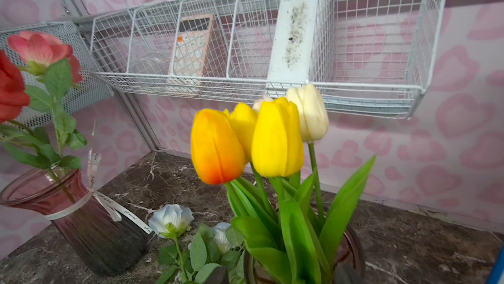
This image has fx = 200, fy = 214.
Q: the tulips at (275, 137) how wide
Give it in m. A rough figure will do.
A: 0.03m, roughly.
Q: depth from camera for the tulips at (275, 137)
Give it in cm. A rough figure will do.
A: Depth: 11cm.
